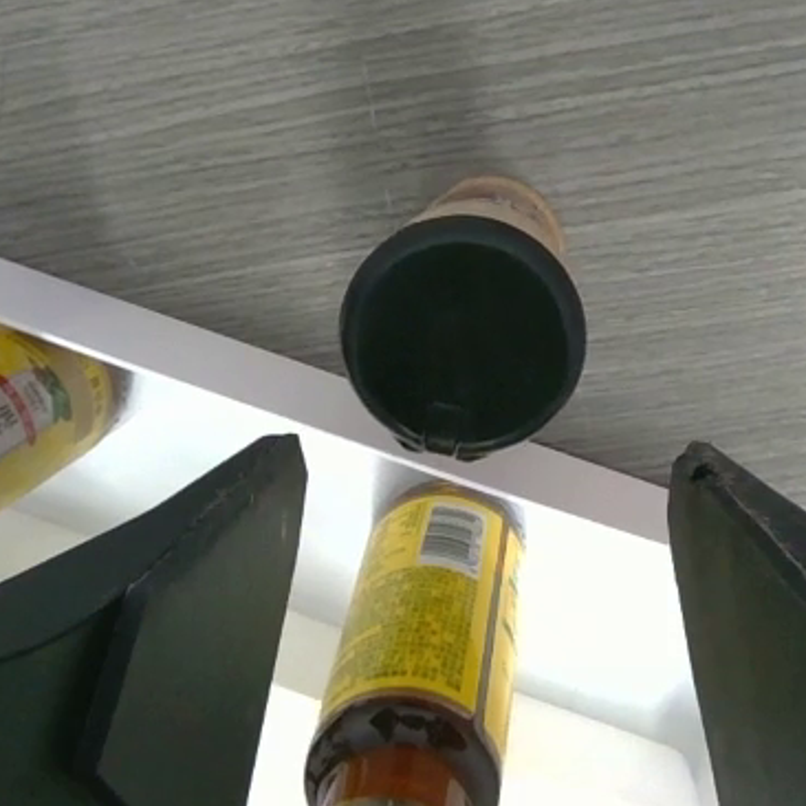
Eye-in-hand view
Prompt: Tell me the width of the dark-capped bottle at (461, 340) in the real world.
Response: About 4.0 cm

Prompt: How far off is the yellow bottle at (423, 663) from the dark-capped bottle at (461, 340)?
Response: About 7.1 cm

